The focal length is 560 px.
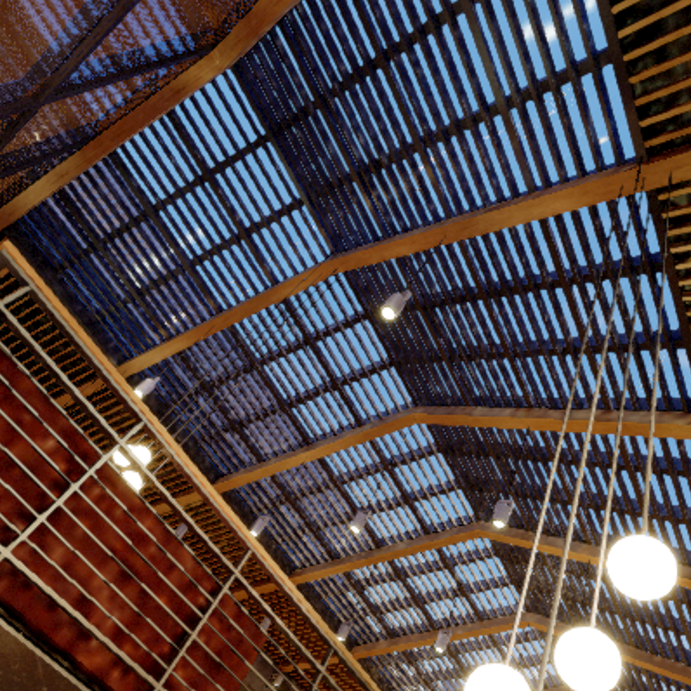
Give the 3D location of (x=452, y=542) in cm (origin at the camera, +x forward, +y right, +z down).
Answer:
(974, 197, 366)

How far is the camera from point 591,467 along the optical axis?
7125mm

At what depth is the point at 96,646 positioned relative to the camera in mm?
2486

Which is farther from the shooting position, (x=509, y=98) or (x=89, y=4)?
(x=509, y=98)

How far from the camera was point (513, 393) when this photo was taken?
728cm

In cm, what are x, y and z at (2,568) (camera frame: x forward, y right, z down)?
(230, -146, 96)

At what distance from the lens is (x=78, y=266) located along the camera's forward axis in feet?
29.0

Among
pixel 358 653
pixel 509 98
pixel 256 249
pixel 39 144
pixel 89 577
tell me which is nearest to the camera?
pixel 89 577

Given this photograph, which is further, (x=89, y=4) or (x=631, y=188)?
(x=631, y=188)

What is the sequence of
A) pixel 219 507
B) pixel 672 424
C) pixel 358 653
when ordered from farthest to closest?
1. pixel 358 653
2. pixel 672 424
3. pixel 219 507

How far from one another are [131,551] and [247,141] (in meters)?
6.02

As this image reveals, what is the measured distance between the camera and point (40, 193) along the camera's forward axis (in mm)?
8206

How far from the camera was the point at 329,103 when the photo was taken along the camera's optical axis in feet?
21.7

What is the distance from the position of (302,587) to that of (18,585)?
9.81m

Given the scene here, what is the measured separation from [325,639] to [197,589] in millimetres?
1060

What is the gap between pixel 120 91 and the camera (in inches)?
304

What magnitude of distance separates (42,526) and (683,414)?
234 inches

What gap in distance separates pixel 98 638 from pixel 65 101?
7.47 m

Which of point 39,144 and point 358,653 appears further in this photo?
point 358,653

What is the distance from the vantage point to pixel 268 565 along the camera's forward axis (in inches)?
128

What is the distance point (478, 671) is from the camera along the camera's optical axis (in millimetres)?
1488

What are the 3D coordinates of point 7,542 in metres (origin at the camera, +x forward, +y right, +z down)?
(2.35, -1.46, 0.86)

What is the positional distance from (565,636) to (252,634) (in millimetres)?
2159
